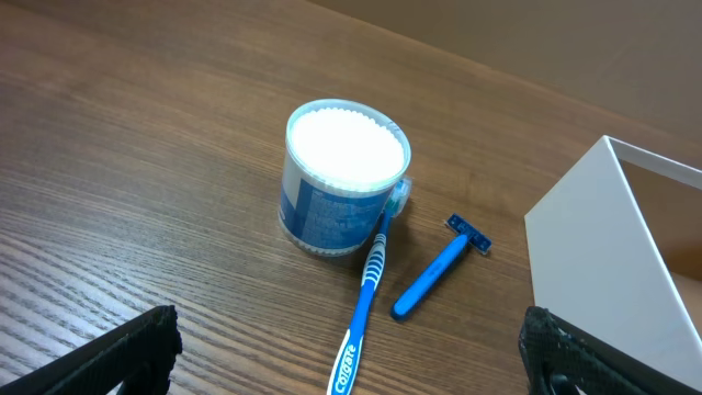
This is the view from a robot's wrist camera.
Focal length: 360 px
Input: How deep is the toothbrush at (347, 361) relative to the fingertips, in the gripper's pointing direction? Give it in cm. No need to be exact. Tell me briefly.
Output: Around 8 centimetres to go.
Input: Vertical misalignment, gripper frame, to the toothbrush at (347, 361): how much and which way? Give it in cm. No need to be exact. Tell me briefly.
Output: 11 centimetres down in the tool frame.
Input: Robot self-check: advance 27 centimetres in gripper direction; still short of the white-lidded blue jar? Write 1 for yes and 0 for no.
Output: 0
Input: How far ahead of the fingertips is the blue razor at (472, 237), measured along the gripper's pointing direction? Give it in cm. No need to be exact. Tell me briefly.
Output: Looks like 18 centimetres.
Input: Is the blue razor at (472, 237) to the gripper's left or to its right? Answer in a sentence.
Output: I'm going with right.
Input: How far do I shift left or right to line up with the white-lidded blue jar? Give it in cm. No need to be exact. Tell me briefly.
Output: Estimate: 1 centimetre to the left.
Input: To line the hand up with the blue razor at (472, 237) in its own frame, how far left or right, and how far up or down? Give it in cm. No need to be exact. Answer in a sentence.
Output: Move the gripper 10 centimetres right and 9 centimetres down.
